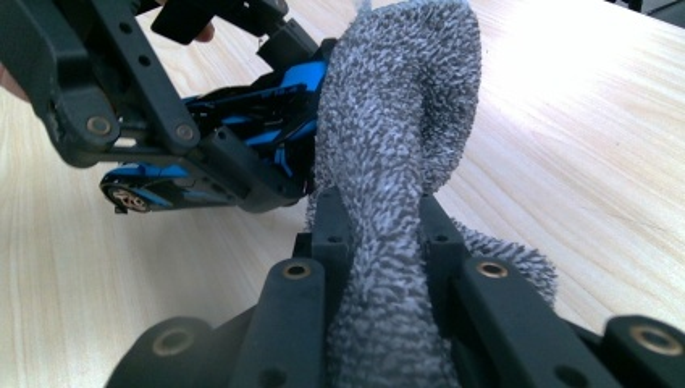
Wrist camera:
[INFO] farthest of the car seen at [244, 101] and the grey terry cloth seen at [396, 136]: The car
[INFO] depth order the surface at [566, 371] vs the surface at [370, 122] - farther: The surface at [370, 122]
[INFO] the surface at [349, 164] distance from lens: 9 centimeters
